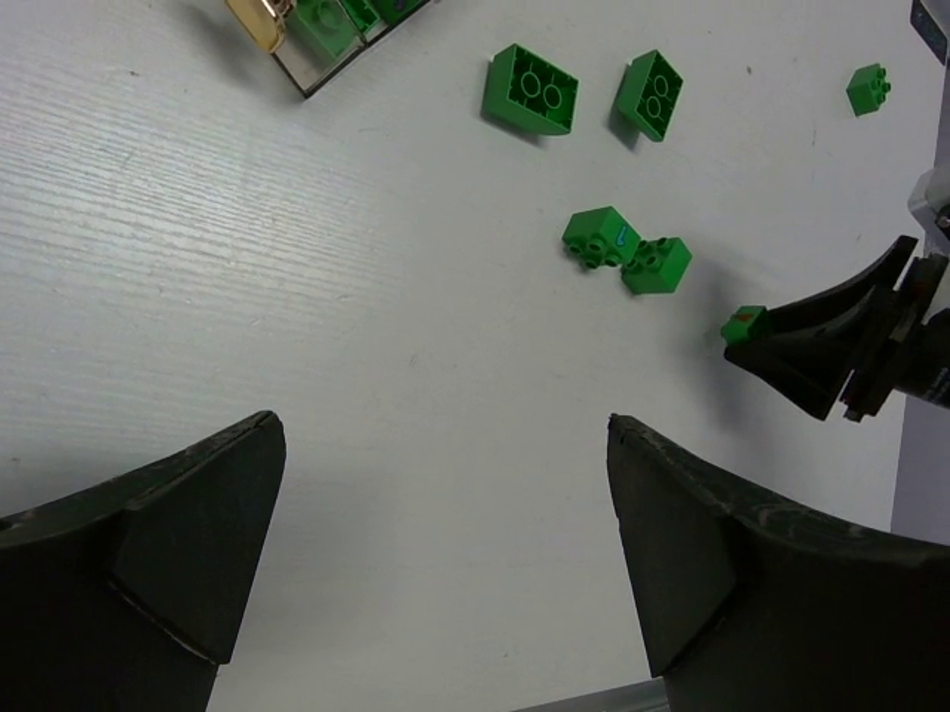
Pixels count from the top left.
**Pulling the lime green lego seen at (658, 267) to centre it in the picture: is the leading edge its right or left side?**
Left.

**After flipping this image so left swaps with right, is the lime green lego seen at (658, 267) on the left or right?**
Left.

